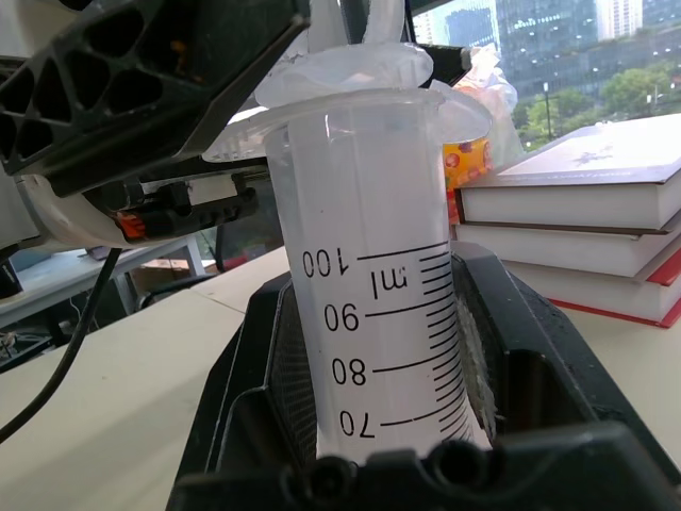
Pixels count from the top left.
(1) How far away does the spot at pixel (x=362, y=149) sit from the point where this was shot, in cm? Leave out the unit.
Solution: 7.4
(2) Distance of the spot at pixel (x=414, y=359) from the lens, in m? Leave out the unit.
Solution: 0.079
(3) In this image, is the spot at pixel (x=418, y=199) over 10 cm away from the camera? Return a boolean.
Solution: false
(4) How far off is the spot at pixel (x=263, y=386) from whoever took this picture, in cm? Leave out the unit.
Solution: 6.2
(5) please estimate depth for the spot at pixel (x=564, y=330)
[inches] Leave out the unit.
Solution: 2.5
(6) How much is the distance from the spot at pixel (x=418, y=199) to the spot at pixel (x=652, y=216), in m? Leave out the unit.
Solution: 0.250
